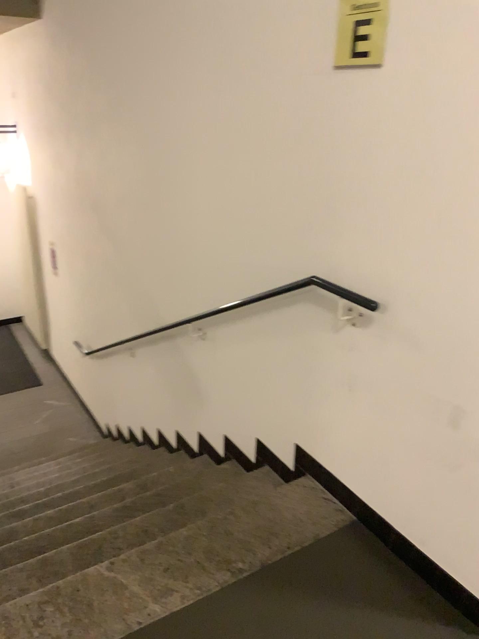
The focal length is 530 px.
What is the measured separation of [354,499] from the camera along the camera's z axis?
2049mm

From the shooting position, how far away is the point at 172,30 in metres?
2.56

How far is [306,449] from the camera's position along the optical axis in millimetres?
2260

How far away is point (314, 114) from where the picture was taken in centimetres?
188

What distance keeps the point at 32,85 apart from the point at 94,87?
1352mm

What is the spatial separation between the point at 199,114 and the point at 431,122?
140 cm

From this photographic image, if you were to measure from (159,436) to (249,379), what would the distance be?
1399mm

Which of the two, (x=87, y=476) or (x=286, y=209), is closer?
(x=286, y=209)

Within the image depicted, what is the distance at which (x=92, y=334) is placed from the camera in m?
4.48

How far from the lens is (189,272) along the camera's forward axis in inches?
116

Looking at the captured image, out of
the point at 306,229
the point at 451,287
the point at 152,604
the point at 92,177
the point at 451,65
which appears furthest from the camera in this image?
the point at 92,177

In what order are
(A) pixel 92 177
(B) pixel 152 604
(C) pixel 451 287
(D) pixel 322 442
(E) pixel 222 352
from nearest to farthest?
(C) pixel 451 287, (B) pixel 152 604, (D) pixel 322 442, (E) pixel 222 352, (A) pixel 92 177

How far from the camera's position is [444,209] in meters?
1.48

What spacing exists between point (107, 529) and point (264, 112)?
1.83 metres

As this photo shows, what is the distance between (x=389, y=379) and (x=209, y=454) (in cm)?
155

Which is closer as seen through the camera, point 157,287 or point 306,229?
point 306,229

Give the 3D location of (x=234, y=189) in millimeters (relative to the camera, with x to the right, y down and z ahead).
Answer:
(-18, -559, 2416)

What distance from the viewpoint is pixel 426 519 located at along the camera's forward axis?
1733 millimetres

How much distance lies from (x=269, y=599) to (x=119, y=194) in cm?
280

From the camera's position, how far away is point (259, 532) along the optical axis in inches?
77.3

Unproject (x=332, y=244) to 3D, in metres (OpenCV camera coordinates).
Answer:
(0.34, -0.24, 1.91)

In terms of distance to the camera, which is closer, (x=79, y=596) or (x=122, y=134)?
(x=79, y=596)

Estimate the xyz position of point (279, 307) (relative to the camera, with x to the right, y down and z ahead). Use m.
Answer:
(0.18, -0.02, 2.27)
